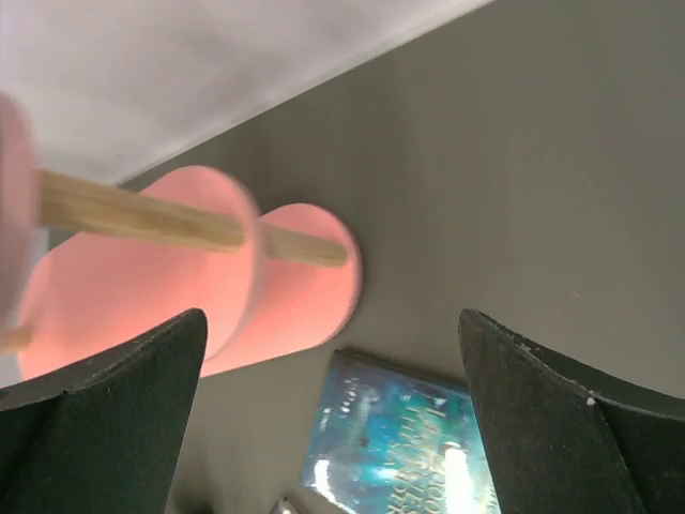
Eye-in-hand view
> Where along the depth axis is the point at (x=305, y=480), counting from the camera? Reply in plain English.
18.3 inches.
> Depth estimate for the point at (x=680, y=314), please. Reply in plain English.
It's about 13.5 inches away.
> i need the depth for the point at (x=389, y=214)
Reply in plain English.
The point at (x=389, y=214) sits about 19.1 inches away.
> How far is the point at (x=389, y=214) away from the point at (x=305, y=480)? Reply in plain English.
About 12.3 inches, straight-line.
